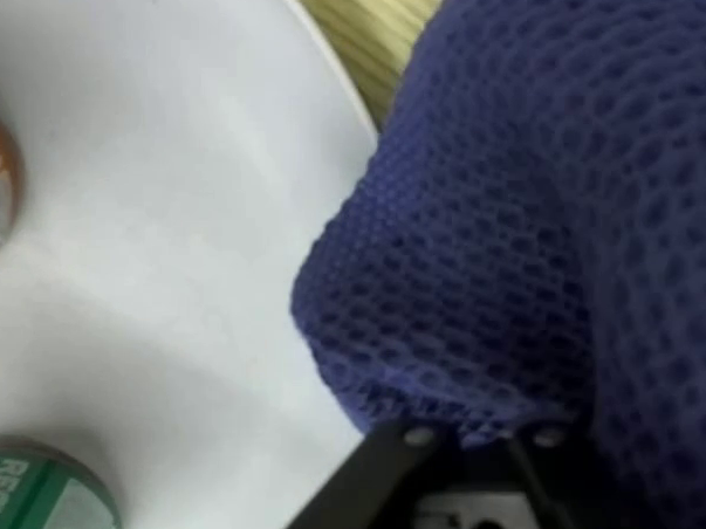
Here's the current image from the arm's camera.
Depth-wise, which is further back, pixel (247, 431) or the cloth near (694, 159)?

Pixel (247, 431).

What is the depth value of pixel (194, 171)? Round it.

0.22 m.

How far off is pixel (208, 318) from whoever took this picture? Round it.

0.24 m.

Which one is more distant from the lens: pixel (696, 389) or pixel (22, 441)?

Pixel (22, 441).

